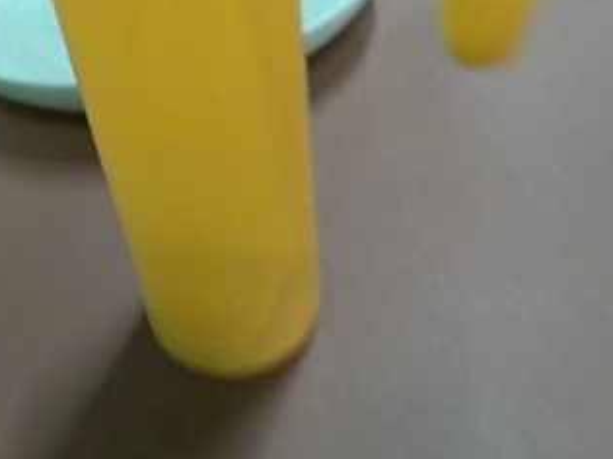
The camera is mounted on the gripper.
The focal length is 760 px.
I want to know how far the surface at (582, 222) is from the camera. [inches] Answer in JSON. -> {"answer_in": 9.0}
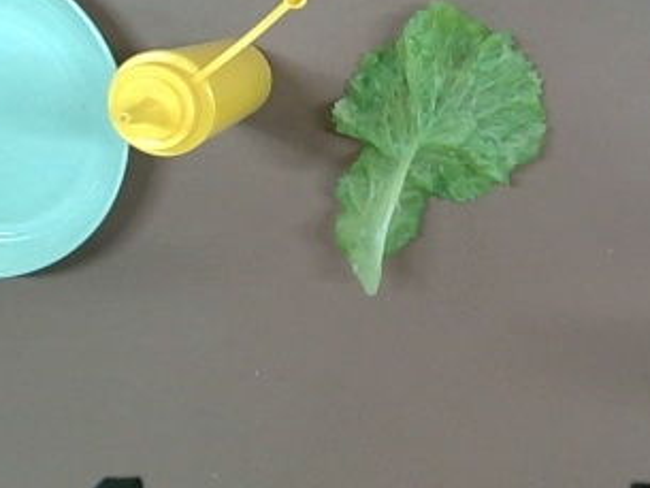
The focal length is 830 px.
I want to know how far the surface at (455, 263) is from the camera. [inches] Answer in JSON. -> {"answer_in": 20.5}
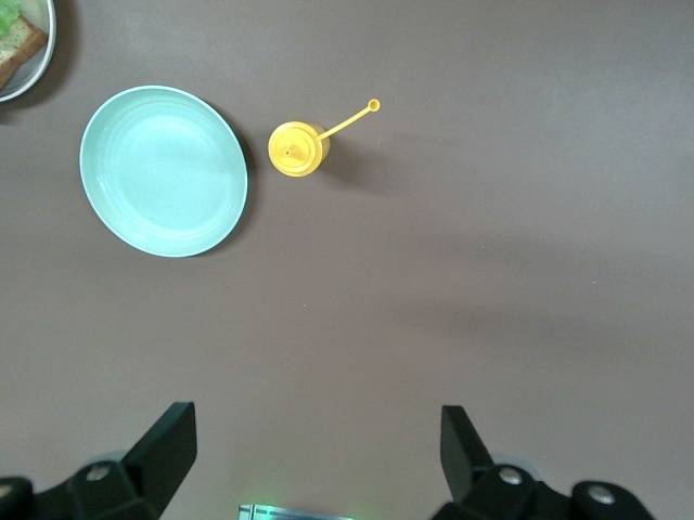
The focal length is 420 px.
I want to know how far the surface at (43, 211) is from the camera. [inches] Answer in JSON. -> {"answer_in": 21.1}
